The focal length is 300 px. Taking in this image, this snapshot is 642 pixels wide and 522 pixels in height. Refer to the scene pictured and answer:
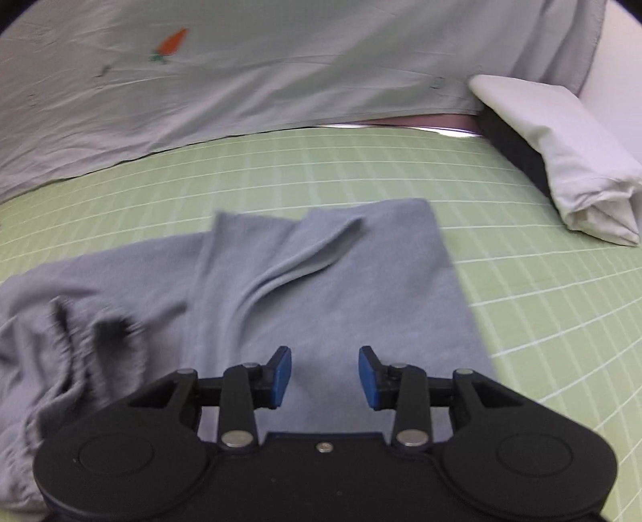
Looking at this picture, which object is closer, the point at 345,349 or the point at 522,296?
the point at 345,349

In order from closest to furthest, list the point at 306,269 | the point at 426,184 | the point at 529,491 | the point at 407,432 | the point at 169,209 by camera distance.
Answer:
1. the point at 529,491
2. the point at 407,432
3. the point at 306,269
4. the point at 169,209
5. the point at 426,184

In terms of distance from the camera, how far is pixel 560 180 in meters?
0.277

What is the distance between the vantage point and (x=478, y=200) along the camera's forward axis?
325mm

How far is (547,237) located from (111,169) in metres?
0.656

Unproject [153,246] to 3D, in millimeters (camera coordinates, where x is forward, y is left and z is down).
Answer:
(231, 153, -26)

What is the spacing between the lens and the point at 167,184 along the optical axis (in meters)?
0.334

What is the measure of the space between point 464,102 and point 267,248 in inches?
19.03

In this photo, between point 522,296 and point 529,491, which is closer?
point 529,491

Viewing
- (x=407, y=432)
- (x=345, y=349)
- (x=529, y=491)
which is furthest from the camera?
(x=345, y=349)

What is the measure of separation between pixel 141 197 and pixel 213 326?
0.245 meters

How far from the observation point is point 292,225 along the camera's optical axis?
0.826ft

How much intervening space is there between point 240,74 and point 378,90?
0.230 m

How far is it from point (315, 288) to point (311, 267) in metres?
0.017

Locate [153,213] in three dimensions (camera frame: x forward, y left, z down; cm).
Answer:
(29.3, 19.7, -7.2)

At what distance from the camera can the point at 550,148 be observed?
283 mm

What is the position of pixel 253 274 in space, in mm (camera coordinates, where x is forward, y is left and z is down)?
(219, 54, -2)

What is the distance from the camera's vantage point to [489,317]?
0.212m

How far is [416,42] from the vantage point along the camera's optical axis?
1.172ft

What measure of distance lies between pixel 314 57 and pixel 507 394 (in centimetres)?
49.3

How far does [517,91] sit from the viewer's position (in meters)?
0.355

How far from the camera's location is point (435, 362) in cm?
18.0

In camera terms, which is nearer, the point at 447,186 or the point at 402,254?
the point at 402,254
